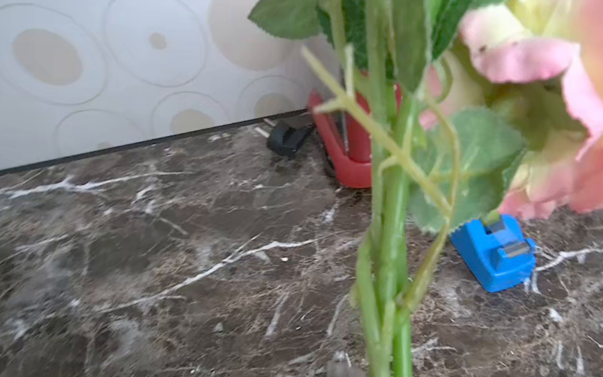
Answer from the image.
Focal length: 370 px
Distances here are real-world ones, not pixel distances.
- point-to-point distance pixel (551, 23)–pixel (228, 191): 40.2 cm.
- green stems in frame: True.
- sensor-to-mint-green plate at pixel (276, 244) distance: Not in this picture.
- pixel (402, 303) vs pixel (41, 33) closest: Pixel (402, 303).
